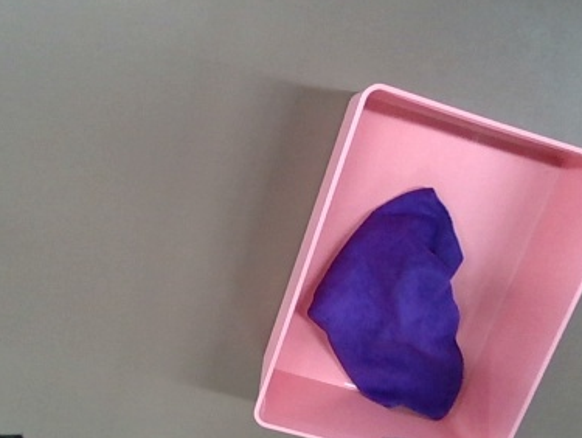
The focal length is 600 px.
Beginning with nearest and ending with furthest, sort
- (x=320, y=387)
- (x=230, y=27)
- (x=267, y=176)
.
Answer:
(x=230, y=27) < (x=267, y=176) < (x=320, y=387)

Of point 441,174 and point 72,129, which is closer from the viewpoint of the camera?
point 72,129

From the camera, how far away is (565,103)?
0.598 metres

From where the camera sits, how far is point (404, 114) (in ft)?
1.929

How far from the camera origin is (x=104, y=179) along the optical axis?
0.585m

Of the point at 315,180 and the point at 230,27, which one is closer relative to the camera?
the point at 230,27

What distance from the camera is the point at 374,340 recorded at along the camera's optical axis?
0.630m

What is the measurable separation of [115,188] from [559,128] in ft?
1.442

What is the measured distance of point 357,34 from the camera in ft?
1.869

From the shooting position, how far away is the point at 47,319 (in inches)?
24.38

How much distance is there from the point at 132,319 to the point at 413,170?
0.328 metres

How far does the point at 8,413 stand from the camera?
25.39 inches

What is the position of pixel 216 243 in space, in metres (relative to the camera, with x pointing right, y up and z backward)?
(-0.077, -0.025, -0.610)

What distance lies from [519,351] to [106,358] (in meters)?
0.423

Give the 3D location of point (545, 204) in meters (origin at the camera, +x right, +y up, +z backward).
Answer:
(0.254, 0.014, -0.620)

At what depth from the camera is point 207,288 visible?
622 mm

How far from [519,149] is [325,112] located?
195 millimetres

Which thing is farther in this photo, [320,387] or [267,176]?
[320,387]

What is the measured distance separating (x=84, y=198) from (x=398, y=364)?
36.9cm

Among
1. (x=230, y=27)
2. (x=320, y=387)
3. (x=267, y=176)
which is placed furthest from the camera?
(x=320, y=387)

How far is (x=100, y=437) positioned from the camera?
25.92 inches

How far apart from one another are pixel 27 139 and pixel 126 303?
19.4 centimetres

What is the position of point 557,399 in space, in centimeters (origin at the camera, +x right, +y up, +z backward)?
(29.6, -20.1, -68.1)
